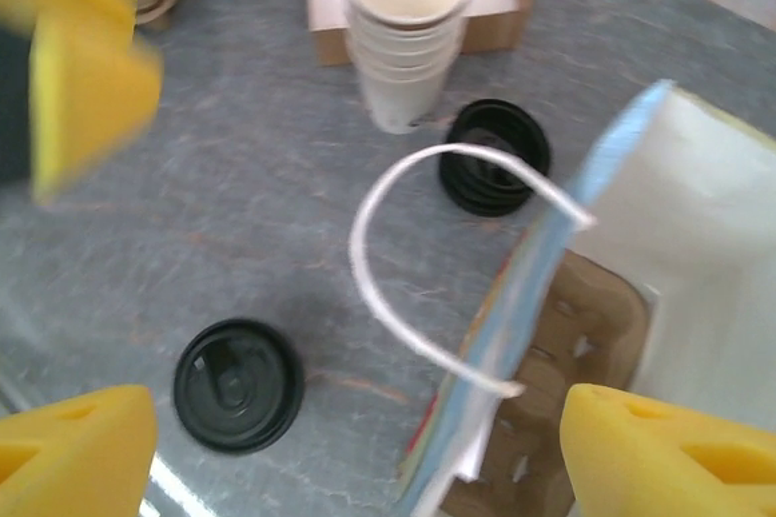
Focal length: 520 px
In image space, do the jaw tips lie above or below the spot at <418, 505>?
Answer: above
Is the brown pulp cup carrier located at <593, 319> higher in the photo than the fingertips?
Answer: yes
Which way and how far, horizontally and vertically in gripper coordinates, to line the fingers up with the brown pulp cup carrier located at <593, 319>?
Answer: 18.9 cm right / 18.6 cm down
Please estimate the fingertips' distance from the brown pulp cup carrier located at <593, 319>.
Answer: 37.6 cm
